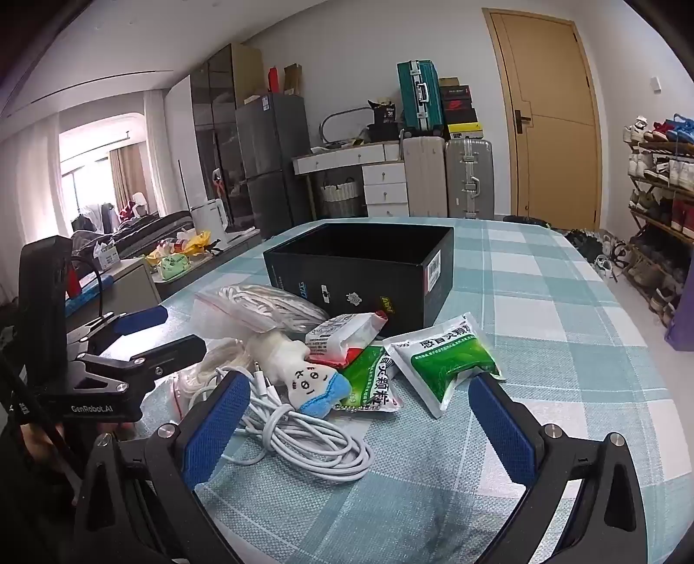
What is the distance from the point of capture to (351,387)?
6.51 inches

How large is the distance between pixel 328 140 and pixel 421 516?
2.691 meters

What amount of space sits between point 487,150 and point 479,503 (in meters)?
1.917

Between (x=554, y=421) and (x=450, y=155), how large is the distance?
187.6 centimetres

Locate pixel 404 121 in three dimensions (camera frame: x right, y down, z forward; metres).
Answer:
(0.338, -1.363, 1.666)

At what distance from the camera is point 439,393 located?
15.8cm

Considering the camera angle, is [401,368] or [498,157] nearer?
[401,368]

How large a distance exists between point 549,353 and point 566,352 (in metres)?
0.019

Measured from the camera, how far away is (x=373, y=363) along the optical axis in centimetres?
18.7

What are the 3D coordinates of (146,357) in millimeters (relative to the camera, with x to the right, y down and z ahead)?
(-123, 32, 115)

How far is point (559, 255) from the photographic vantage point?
1.168 feet

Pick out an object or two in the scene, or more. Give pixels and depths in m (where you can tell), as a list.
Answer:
- white cable (304, 438)
- small plush toy (312, 382): 0.159 m
- open black box (360, 264): 0.209 m

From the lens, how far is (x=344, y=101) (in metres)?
1.966

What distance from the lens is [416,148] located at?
1647mm

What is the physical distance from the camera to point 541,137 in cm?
151.5

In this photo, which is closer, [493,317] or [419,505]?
[419,505]

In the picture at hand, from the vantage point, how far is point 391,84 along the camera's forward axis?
173.7 cm

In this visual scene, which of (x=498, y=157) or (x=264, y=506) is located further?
(x=498, y=157)
